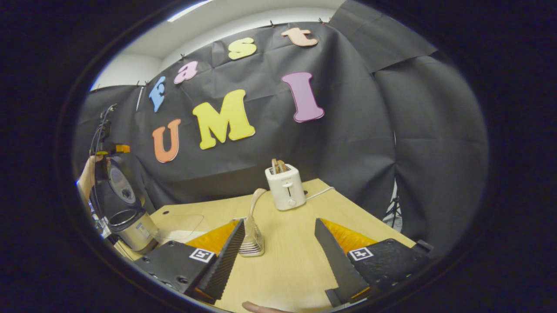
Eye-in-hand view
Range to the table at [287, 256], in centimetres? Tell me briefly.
The depth of the table at [287, 256] is 28.5 cm.

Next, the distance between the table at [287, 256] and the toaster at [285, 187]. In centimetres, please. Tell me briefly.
The distance from the table at [287, 256] to the toaster at [285, 187] is 29.5 cm.

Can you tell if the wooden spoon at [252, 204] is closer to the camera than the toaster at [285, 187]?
yes

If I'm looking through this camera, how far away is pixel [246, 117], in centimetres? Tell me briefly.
Relative to the camera, pixel [246, 117] sits at a depth of 70.4 cm.

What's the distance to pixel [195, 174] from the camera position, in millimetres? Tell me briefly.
The distance from the camera to pixel [195, 174] is 800 mm.

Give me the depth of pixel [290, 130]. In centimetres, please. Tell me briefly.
Seen from the camera, pixel [290, 130] lies at a depth of 69.3 cm.

